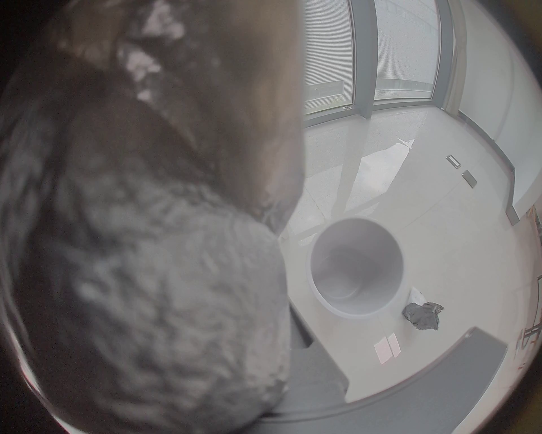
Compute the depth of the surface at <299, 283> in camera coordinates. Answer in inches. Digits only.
19.4

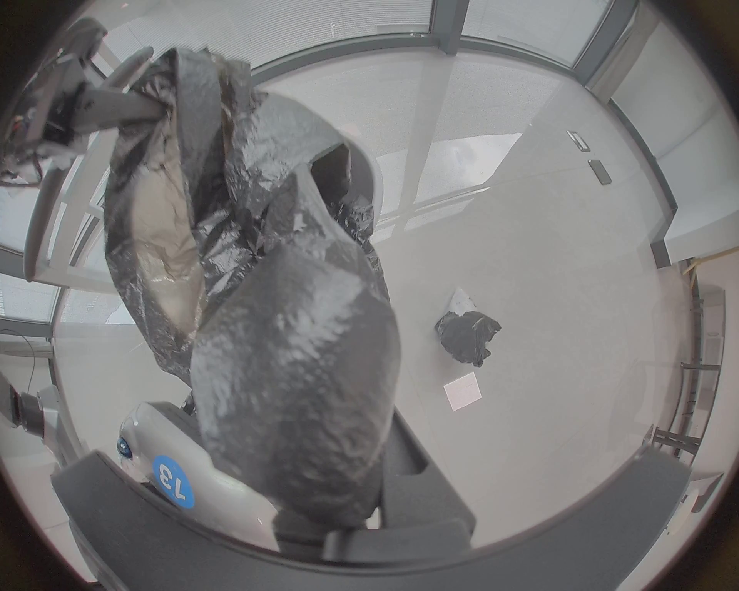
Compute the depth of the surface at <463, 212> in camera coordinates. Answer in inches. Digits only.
17.5

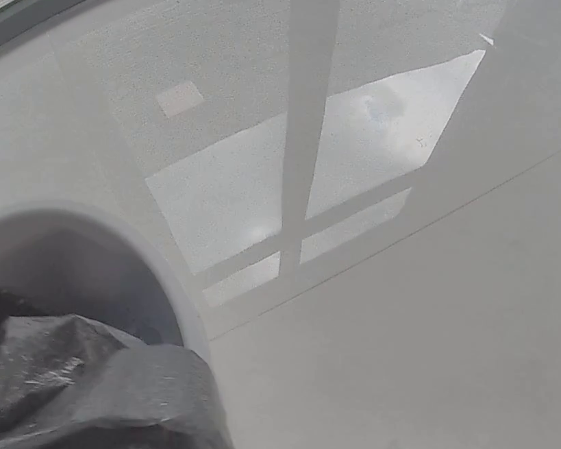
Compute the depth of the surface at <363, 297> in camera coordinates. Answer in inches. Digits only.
16.3

